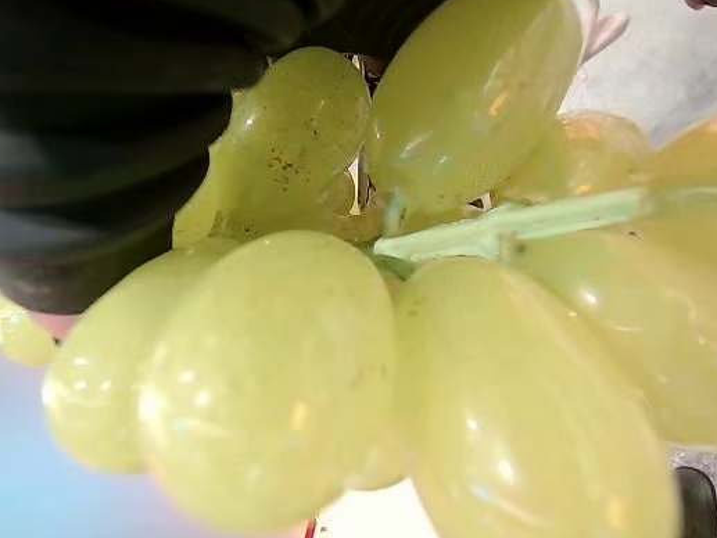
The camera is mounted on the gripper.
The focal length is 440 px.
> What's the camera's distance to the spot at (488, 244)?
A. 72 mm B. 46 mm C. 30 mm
A. 72 mm
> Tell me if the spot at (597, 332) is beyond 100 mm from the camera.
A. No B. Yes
A. No
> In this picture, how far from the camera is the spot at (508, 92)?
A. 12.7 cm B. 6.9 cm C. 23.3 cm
B. 6.9 cm
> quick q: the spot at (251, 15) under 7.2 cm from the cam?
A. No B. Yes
B. Yes
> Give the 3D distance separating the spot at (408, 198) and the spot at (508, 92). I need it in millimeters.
22 mm
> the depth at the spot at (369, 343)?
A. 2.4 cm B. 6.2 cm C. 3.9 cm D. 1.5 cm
B. 6.2 cm
